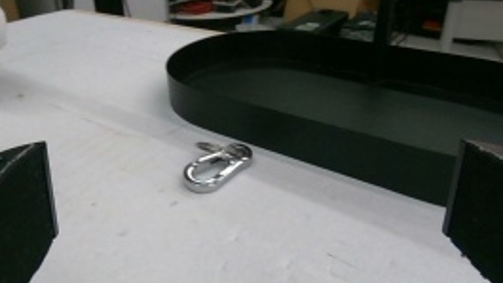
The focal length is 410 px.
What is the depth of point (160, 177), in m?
0.244
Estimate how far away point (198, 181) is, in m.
0.230
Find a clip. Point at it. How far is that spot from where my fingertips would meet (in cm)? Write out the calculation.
Where the fingertips would meet: at (237, 164), depth ≈ 11.2 cm
Clip: at (204, 183), depth ≈ 22.8 cm
Ahead = object depth - fingertip depth = 22.8 - 11.2 = 11.6 cm
Right of the fingertips ≈ -0.9 cm
Down from the fingertips ≈ 1.7 cm
Total distance = sqrt(ahead^2 + right^2 + down^2) = sqrt(11.6^2 + (-0.9)^2 + 1.7^2) = 11.8 cm
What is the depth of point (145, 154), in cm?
26.9
